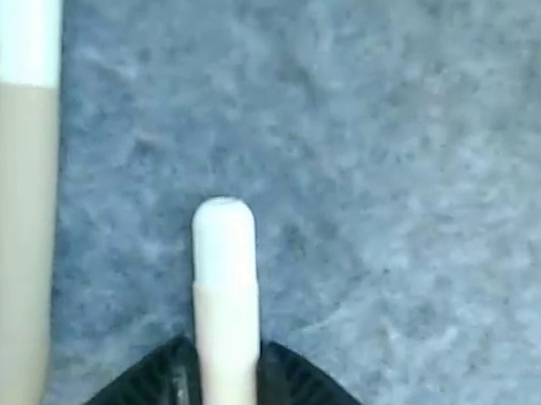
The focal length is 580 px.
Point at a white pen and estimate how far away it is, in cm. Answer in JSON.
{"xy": [222, 275], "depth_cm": 11.1}
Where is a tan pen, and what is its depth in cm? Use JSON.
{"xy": [21, 181], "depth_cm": 10.3}
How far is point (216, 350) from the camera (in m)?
0.112
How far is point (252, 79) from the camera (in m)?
0.109
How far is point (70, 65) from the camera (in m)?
0.108
